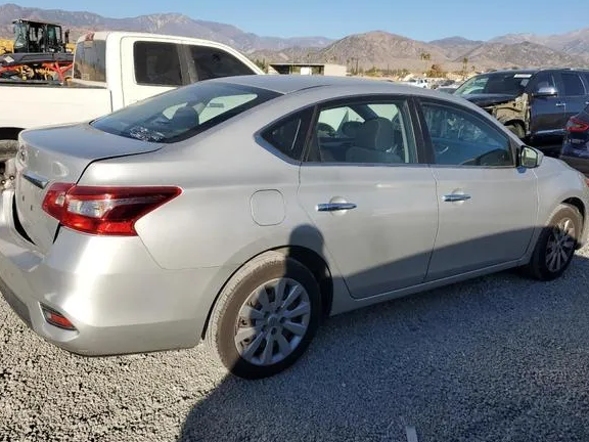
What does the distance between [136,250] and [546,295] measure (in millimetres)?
3420

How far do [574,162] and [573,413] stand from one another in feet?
17.0

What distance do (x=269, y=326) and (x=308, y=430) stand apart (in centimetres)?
56

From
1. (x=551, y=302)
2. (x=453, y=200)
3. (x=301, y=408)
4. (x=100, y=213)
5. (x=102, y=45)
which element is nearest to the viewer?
(x=100, y=213)

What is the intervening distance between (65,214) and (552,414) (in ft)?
8.59

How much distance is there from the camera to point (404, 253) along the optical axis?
320 cm

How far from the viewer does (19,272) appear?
2.46 m

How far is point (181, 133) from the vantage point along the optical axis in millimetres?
2699

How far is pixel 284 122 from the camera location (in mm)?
2799

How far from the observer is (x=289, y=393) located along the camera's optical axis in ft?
9.00

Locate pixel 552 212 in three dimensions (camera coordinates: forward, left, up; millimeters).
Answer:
(4223, -2104, 71)

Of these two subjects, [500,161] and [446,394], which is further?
[500,161]

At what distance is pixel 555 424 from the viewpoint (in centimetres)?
263

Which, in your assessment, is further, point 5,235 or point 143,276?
point 5,235

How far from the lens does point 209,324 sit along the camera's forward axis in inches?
102

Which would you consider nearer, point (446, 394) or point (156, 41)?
point (446, 394)

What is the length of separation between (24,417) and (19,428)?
0.08m

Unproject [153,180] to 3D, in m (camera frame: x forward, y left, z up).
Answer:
(2.30, 0.63, 0.18)

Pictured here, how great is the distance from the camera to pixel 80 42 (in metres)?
6.78

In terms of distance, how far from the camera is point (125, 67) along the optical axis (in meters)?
5.75

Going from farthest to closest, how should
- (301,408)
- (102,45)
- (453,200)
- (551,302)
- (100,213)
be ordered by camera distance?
(102,45), (551,302), (453,200), (301,408), (100,213)

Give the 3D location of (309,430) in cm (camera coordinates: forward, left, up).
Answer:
(247, -7, -101)

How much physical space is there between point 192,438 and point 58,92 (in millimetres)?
4040
